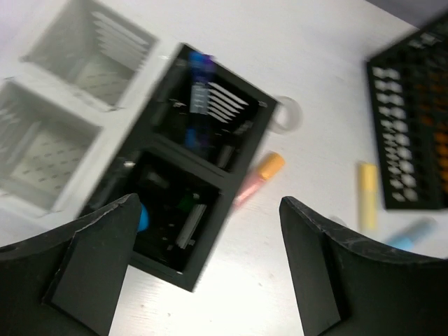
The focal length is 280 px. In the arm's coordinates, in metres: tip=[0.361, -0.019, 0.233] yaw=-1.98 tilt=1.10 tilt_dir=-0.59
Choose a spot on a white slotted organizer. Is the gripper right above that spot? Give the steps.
White slotted organizer: at (63, 105)
Where the gripper would land: (164, 212)
Gap right in the image ≈ -0.093 m
Gap up in the image ≈ 0.076 m
Image right, in the arm's axes = (cos(yaw), sin(yaw)) = (cos(-1.98), sin(-1.98)) = (-0.398, -0.917)
Image up, in the arm's axes = (-sin(yaw), cos(yaw)) = (0.917, -0.398)
Move = gap right · image right + gap up · image up = -0.093 · (-0.398, -0.917) + 0.076 · (0.917, -0.398) = (0.107, 0.055) m
New position = tip + move = (0.361, -0.019) + (0.107, 0.055) = (0.468, 0.036) m
Length of the move = √(0.107² + 0.055²) = 0.120 m
Lined up (within 0.02 m)? 0.120 ≥ 0.02, so no
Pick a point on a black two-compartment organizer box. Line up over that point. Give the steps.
Black two-compartment organizer box: at (189, 182)
Where the gripper would land: (164, 212)
Gap right in the image ≈ 0.013 m
Gap up in the image ≈ 0.025 m
Image right, in the arm's axes = (cos(yaw), sin(yaw)) = (cos(-1.98), sin(-1.98)) = (-0.398, -0.917)
Image up, in the arm's axes = (-sin(yaw), cos(yaw)) = (0.917, -0.398)
Move = gap right · image right + gap up · image up = 0.013 · (-0.398, -0.917) + 0.025 · (0.917, -0.398) = (0.018, -0.022) m
New position = tip + move = (0.361, -0.019) + (0.018, -0.022) = (0.379, -0.041) m
Length of the move = √(0.018² + (-0.022)²) = 0.028 m
Lined up already (within 0.02 m)? 0.028 ≥ 0.02, so no
